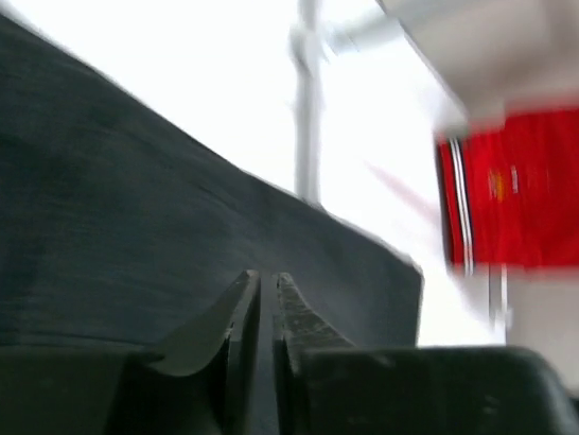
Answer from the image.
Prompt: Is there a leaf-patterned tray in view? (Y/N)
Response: N

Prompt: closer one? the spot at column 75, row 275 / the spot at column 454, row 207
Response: The spot at column 75, row 275

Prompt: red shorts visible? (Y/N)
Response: Y

